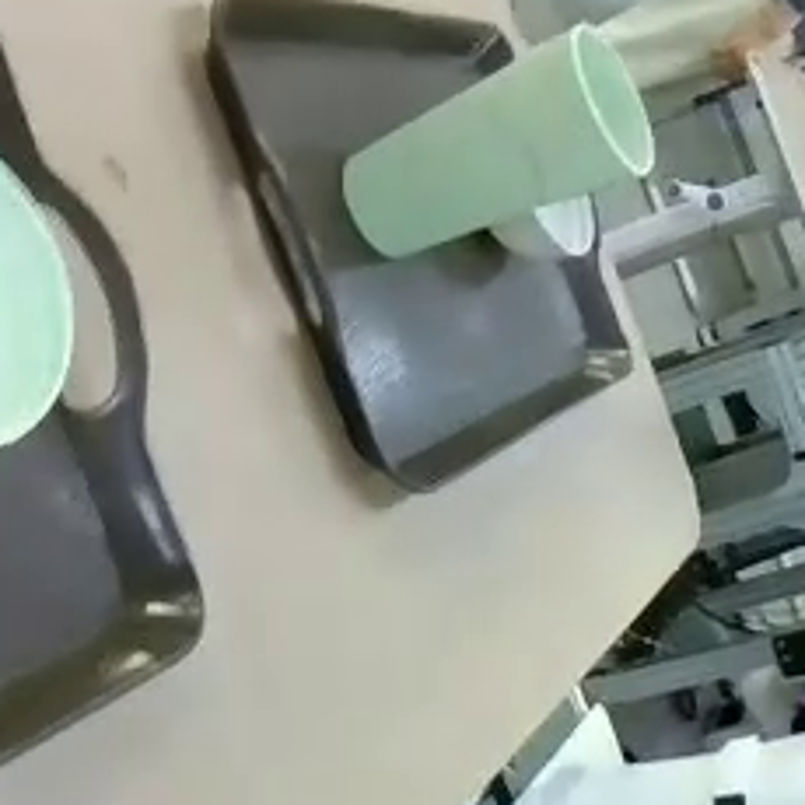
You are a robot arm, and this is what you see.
Before I do anything, I need to know how wide the green cup is. Answer in centimetres. Reply in plain English.
The green cup is roughly 7.1 cm across.
Length of the green cup? Answer in centimetres. Reply in plain English.
Tip to tip, the green cup measures about 17.8 cm.
